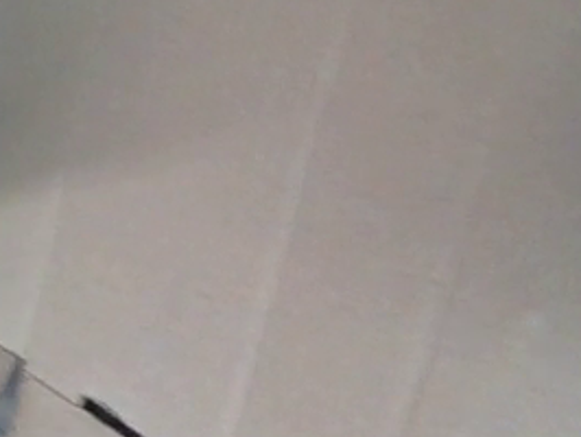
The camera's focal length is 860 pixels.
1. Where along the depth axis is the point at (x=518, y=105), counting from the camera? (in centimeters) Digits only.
18.3
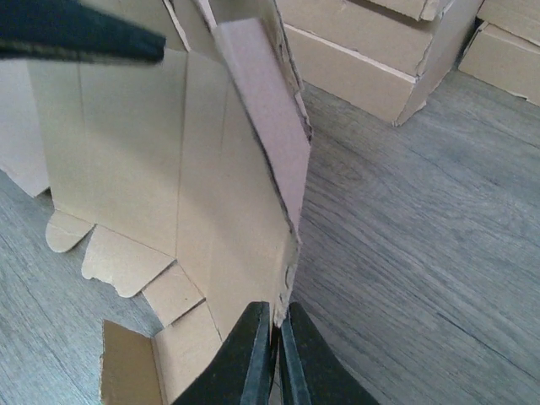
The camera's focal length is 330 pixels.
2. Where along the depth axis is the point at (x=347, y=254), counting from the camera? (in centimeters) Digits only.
29.5
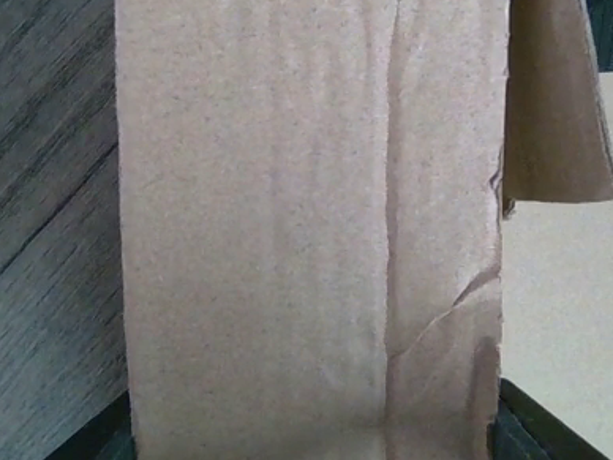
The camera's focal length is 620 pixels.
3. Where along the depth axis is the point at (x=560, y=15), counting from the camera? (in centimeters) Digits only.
7.8
